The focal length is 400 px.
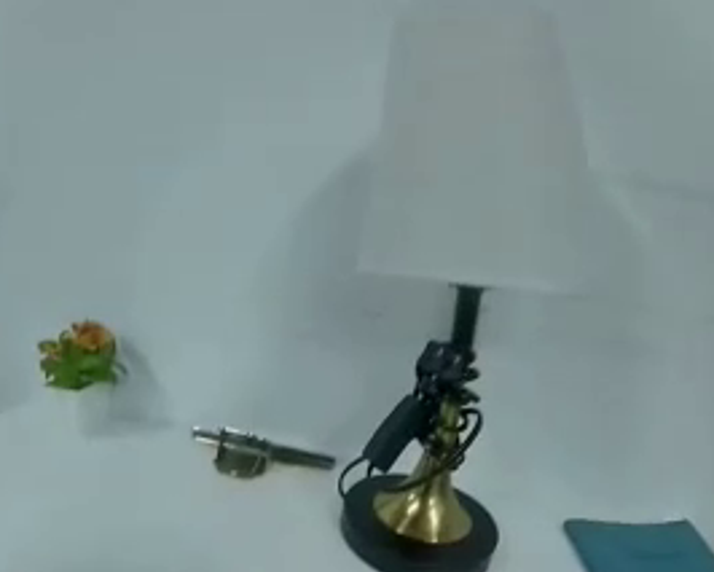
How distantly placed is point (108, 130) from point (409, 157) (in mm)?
380

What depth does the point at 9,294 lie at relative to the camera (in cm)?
47.8

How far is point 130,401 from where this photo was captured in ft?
1.518

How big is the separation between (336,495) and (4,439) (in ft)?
1.394

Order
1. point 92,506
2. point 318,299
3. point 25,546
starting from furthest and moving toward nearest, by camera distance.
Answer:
1. point 318,299
2. point 92,506
3. point 25,546

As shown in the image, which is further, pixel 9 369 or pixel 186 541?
pixel 9 369

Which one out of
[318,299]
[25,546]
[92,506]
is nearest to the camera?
[25,546]

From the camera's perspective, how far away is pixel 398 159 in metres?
0.292

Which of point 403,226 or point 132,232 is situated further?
point 132,232

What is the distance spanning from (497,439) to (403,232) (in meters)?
0.259

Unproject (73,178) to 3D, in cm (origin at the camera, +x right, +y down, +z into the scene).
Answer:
(-34.5, -16.6, 45.8)

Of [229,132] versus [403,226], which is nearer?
[403,226]

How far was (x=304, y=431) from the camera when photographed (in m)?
0.439

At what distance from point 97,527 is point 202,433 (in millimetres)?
197

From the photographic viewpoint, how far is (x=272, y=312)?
0.438m

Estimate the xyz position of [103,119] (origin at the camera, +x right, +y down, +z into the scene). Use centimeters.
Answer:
(-28.7, -22.9, 45.1)

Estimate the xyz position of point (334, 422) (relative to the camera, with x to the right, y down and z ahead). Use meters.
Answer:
(-0.019, 0.146, 0.435)

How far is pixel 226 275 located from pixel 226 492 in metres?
0.236

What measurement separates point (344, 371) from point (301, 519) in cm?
16.3

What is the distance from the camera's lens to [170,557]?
0.233m

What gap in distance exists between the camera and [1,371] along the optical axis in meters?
0.488

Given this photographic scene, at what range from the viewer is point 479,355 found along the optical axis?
1.374 feet

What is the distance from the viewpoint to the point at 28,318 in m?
0.476
